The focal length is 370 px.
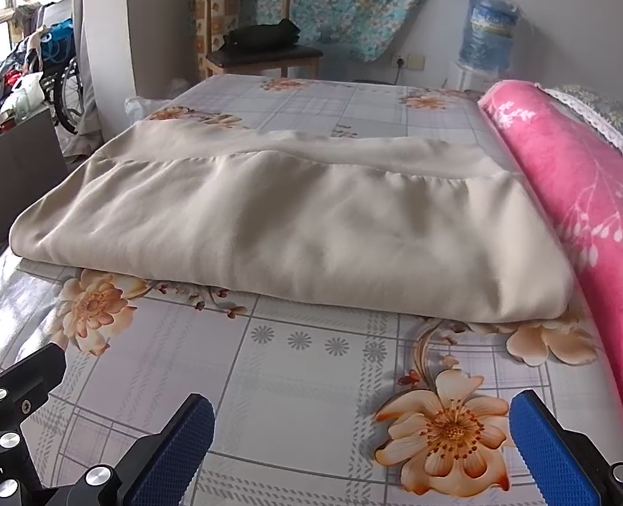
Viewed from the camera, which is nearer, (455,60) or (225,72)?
(225,72)

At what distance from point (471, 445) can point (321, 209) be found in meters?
0.20

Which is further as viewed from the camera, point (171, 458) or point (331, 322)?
point (331, 322)

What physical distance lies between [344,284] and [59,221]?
0.30 meters

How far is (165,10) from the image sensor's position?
57.14 inches

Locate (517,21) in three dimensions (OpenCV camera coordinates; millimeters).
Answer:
(899, -1135, 1290)

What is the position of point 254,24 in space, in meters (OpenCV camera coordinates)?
(-0.346, -1.230, 1.697)

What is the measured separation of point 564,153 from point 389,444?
0.46m

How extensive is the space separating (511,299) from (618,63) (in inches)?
85.65

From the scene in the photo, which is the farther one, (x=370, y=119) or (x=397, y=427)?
(x=370, y=119)

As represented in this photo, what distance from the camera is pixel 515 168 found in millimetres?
405

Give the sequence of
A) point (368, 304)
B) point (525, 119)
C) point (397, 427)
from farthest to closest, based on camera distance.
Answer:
point (525, 119) > point (368, 304) > point (397, 427)

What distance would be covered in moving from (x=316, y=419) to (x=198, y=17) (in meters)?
1.99

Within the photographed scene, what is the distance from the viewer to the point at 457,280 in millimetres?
228

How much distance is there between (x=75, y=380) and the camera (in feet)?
0.68

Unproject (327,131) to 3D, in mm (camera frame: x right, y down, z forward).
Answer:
(18, -167, 490)

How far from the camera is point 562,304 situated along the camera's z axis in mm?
207

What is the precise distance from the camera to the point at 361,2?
155.2cm

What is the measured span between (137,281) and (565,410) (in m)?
0.32

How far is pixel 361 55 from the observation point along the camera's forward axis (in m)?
1.70

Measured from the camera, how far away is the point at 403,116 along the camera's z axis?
0.55 metres

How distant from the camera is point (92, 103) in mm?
1529

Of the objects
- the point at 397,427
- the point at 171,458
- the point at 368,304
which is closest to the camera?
the point at 171,458
